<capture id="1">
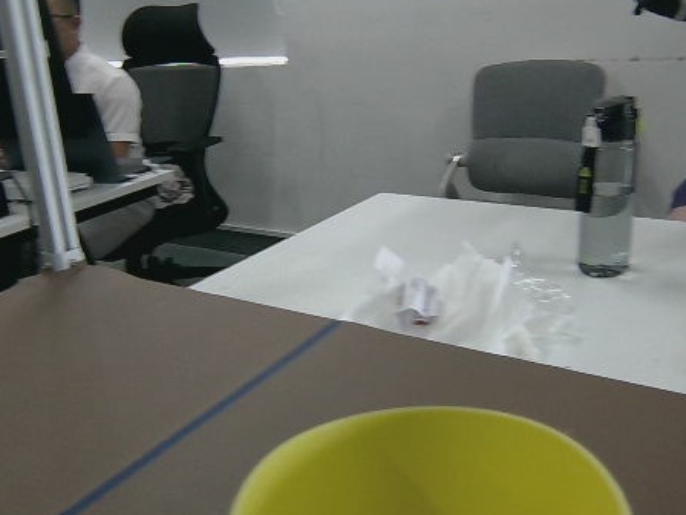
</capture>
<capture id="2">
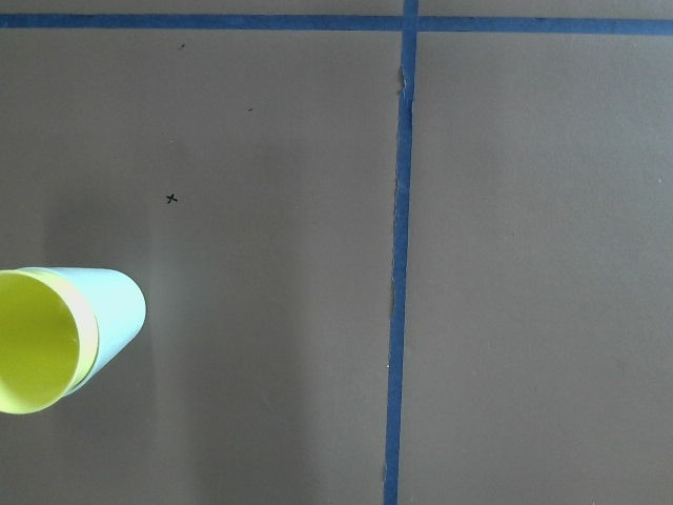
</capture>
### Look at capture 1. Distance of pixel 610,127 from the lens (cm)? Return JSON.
{"result_cm": 82.1}

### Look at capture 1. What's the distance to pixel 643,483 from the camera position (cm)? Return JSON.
{"result_cm": 42.1}

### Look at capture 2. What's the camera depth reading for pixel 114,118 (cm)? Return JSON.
{"result_cm": 34.5}

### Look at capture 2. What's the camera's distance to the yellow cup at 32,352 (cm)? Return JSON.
{"result_cm": 30.9}

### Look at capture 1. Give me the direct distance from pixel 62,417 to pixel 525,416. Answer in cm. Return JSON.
{"result_cm": 34.1}

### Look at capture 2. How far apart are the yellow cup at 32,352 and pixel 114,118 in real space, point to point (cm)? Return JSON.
{"result_cm": 16.7}

